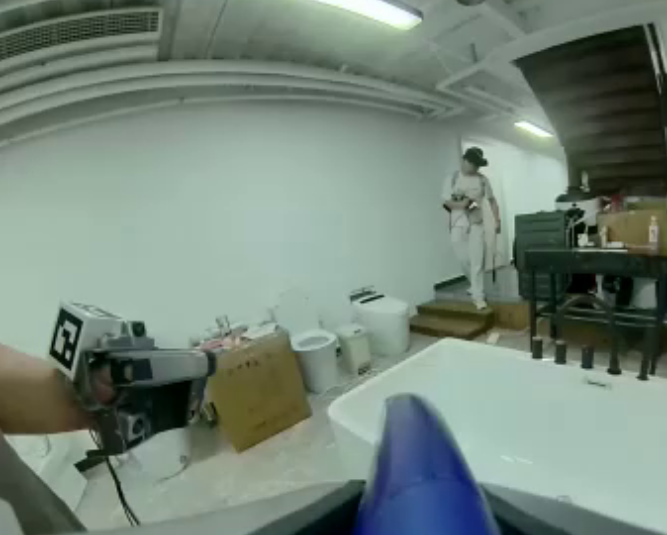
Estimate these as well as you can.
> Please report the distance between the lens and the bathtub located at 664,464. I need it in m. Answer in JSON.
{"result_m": 0.42}
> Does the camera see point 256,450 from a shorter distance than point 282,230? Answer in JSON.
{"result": true}
